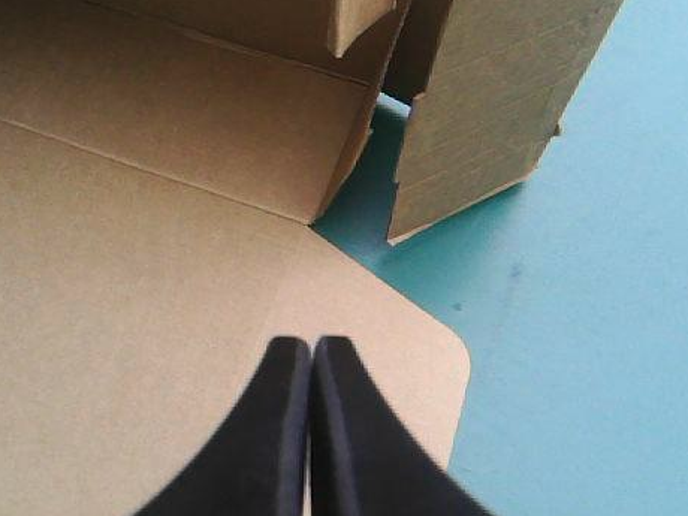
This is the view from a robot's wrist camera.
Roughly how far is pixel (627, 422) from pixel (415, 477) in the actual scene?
30.9 cm
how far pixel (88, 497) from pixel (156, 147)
17.9 cm
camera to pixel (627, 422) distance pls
36.0 cm
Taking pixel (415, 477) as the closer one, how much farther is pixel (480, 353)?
28.5 cm
